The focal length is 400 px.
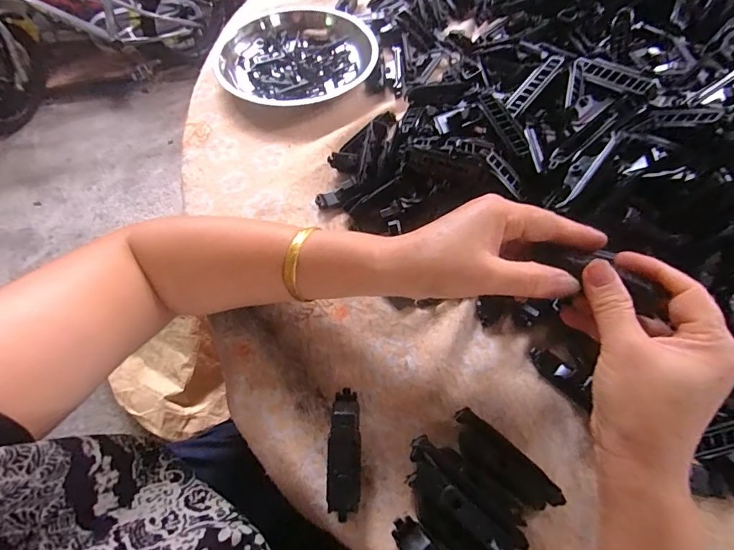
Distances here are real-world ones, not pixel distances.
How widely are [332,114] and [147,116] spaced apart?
1.387 meters

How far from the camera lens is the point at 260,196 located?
1.278ft

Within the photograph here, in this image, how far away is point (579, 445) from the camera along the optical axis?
0.283m

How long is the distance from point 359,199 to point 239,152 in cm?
15.0

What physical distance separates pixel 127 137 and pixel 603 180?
1632 millimetres

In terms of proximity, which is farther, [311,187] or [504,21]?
[504,21]

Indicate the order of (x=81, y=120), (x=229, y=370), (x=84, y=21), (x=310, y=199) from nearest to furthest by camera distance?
(x=229, y=370) → (x=310, y=199) → (x=84, y=21) → (x=81, y=120)

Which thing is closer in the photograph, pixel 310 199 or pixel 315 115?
pixel 310 199

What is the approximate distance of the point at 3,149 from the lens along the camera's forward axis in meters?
1.430

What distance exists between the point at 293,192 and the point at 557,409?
29.5 cm

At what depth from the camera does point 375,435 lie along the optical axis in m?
0.288

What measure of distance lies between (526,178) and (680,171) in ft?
0.340

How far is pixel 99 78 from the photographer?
5.142 feet

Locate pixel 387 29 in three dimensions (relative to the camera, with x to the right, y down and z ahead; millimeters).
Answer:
(25, -305, 495)

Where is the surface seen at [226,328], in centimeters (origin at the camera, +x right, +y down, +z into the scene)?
(-11.5, 4.4, 32.5)

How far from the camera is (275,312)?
0.333m

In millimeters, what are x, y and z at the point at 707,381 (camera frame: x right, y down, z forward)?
(164, 51, 192)

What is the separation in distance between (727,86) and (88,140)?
1.763 metres

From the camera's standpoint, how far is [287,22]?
0.500 metres

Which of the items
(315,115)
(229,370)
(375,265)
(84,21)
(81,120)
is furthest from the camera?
(81,120)

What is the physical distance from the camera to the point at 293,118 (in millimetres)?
441

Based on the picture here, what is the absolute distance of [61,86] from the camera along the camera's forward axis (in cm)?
154.6

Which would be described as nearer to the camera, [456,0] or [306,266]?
[306,266]
